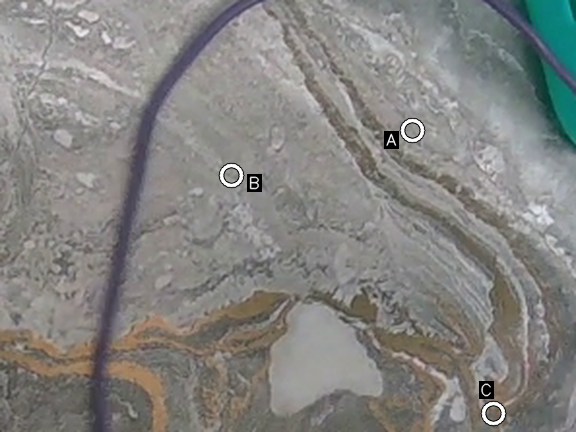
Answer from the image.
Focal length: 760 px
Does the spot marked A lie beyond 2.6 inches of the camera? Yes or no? Yes.
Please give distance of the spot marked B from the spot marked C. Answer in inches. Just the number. 2.6
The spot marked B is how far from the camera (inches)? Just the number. 4.8
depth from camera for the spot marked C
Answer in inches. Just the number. 5.5
